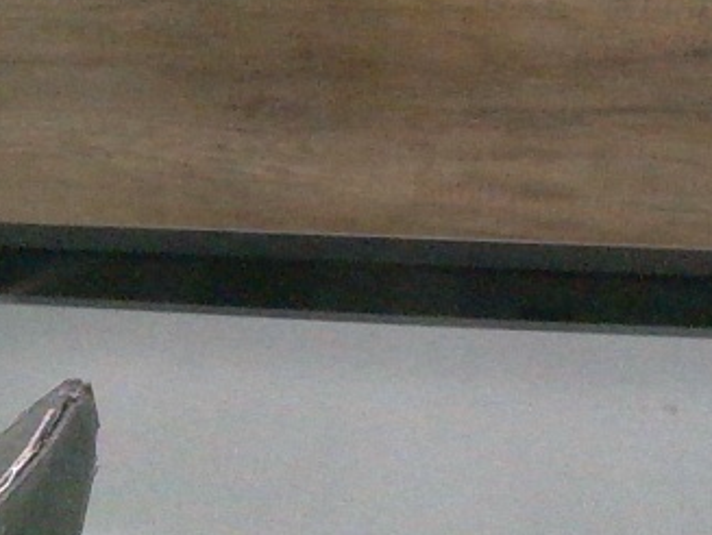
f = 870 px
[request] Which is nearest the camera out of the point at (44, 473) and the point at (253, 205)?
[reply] the point at (44, 473)
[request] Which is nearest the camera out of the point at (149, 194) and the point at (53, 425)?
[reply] the point at (53, 425)
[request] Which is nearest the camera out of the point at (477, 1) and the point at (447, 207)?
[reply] the point at (477, 1)
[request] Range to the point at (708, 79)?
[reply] 29.0 inches
